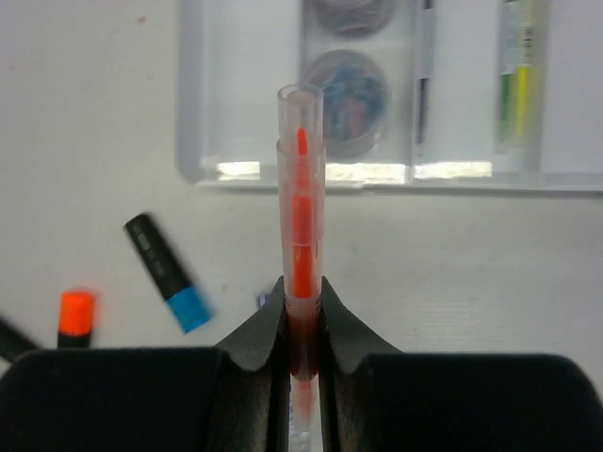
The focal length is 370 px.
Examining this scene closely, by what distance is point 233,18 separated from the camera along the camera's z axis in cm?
29.0

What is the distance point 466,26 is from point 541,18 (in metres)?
0.047

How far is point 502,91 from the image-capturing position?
0.263 metres

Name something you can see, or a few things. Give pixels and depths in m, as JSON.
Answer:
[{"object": "green highlighter", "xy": [509, 92], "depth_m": 0.261}, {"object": "white divided tray", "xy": [236, 169], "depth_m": 0.298}, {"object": "thin red pen", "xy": [300, 217], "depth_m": 0.083}]

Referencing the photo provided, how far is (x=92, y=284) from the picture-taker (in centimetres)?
32.5

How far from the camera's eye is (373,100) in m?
0.233

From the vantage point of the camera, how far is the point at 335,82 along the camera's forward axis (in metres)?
0.234

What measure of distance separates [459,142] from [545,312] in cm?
14.2

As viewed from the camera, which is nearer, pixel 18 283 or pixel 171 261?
pixel 171 261

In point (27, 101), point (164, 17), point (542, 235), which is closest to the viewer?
point (542, 235)

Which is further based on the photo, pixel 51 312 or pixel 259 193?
pixel 51 312

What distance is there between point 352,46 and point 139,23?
178mm

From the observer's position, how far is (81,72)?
31.3 cm

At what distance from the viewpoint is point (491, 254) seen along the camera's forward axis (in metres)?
0.277

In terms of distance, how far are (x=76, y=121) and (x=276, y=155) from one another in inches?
7.04

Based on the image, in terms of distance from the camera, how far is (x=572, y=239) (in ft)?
0.882

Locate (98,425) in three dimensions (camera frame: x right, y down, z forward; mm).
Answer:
(-17, 16, 30)

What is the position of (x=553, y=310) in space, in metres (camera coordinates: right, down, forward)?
(0.183, 0.059, 0.274)
